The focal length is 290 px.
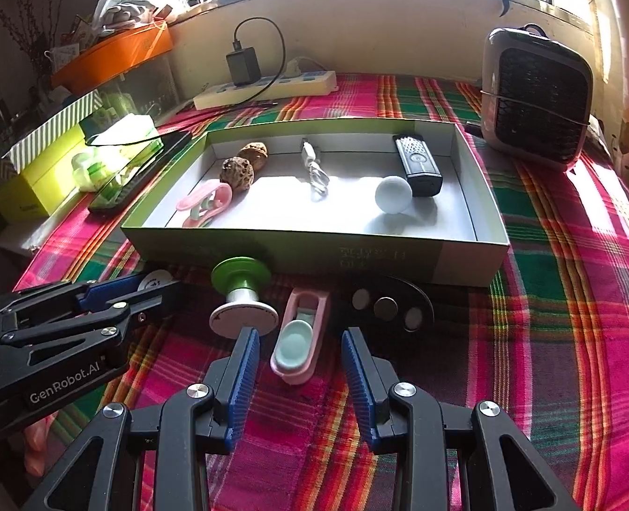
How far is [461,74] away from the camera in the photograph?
16.45 inches

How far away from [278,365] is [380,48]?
556 millimetres

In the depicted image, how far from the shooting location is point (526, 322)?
0.420ft

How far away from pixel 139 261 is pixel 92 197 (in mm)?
218

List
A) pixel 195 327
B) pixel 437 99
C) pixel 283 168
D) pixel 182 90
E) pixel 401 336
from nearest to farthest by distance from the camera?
pixel 401 336, pixel 195 327, pixel 283 168, pixel 437 99, pixel 182 90

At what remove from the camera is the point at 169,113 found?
505 mm

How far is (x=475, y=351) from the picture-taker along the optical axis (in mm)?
126

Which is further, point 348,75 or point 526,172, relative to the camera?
point 348,75

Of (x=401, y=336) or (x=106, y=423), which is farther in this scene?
(x=401, y=336)

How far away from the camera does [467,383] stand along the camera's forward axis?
116mm

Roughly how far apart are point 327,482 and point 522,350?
0.388ft

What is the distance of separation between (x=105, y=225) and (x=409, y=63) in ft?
1.832

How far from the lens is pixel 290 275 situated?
0.173 m

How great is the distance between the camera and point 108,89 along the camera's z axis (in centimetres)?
38.3

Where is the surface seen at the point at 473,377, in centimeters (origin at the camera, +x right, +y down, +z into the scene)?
(7.9, 5.9, 11.7)

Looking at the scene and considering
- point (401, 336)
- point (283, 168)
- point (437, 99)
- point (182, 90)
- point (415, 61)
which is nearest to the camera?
point (401, 336)

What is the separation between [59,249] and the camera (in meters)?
0.241

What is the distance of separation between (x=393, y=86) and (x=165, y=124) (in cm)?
41.1

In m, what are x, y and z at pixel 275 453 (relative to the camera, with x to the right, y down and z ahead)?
(-0.016, 0.089, 0.106)

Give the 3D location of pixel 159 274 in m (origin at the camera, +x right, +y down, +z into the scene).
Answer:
(-0.098, 0.012, 0.164)

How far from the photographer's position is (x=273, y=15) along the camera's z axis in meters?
0.414

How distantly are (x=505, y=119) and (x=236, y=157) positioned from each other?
0.831 feet

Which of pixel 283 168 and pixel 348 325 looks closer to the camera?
pixel 348 325
